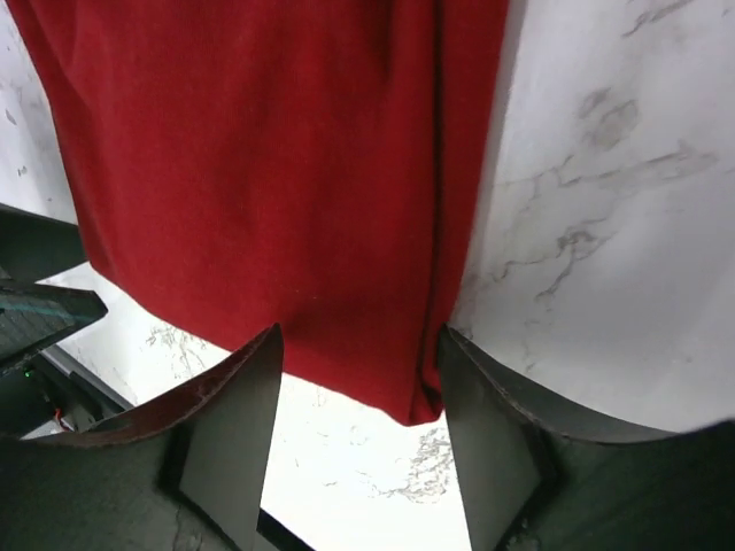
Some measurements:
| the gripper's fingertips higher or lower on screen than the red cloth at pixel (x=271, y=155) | Lower. |
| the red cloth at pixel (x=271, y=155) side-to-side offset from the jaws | Left: 0.026 meters. |
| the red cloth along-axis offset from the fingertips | 0.036 meters. |
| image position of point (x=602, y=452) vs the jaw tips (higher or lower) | Lower. |
